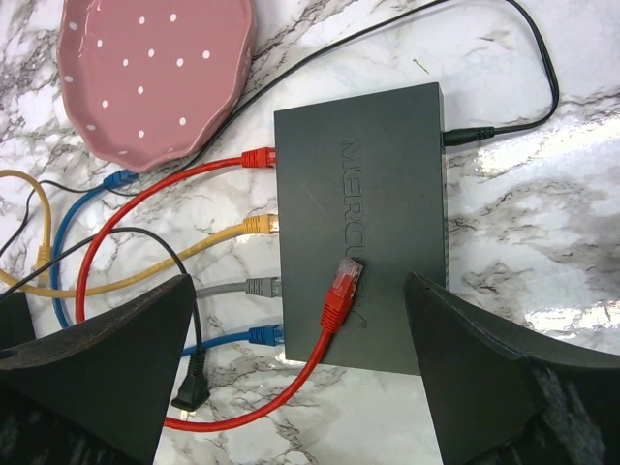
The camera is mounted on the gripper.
Question: Do I correct left or right to get aligned with the yellow plug @ (265, 223)?
[A] right
[B] left
Answer: B

Question: How far is it from the fingertips to the red plug @ (262, 157)?
[A] 7.3cm
[B] 12.8cm
Answer: B

Question: How far in the gripper's pointing direction does the yellow plug @ (265, 223) lie beyond the fingertips?
[A] 6.0cm
[B] 4.1cm
[C] 8.8cm
Answer: C

